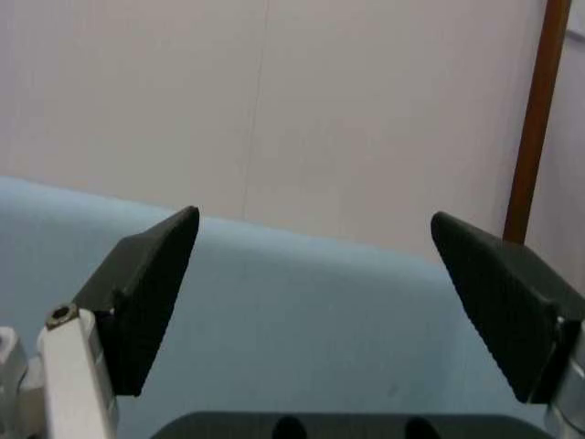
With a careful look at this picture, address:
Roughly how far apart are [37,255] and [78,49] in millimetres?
312

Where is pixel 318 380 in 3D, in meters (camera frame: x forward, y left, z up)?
(0.680, -0.069, -0.274)

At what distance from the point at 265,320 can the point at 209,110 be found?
364mm

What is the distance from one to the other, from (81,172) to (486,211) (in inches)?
38.57

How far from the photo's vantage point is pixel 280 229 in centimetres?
68.7

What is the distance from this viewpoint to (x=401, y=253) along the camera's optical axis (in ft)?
2.41

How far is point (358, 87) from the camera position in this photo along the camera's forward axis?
0.70 m

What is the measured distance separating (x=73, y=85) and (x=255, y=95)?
1.197ft

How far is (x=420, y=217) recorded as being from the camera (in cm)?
75.5

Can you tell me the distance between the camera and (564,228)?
0.83 metres

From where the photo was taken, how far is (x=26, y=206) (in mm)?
565

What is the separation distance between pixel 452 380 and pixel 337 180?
470 mm

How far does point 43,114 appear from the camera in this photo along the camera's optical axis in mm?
583

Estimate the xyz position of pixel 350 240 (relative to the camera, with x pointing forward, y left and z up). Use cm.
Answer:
(73.3, -15.3, -3.6)

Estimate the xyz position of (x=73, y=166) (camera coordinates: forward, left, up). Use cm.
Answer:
(60.0, 43.9, 8.4)

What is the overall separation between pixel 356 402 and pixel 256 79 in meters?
0.61

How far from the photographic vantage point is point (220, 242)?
0.62 meters

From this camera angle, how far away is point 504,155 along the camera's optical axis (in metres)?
0.79
